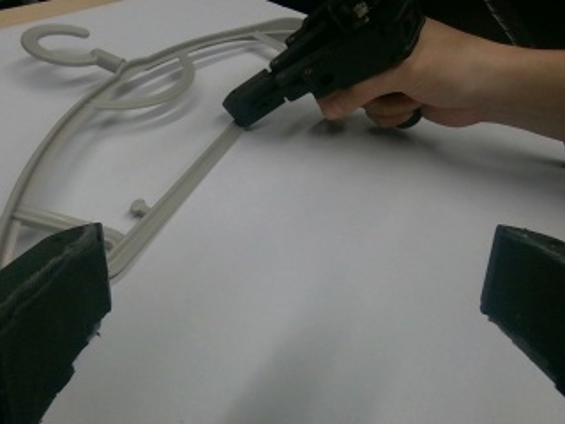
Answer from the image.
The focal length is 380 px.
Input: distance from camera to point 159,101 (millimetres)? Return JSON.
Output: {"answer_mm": 281}
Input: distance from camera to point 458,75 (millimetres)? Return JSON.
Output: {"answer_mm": 255}
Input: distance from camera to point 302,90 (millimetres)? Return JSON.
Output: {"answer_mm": 259}
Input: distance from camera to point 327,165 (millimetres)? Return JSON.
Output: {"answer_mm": 278}
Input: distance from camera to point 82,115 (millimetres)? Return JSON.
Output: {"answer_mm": 260}
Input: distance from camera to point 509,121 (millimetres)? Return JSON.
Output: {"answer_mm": 284}
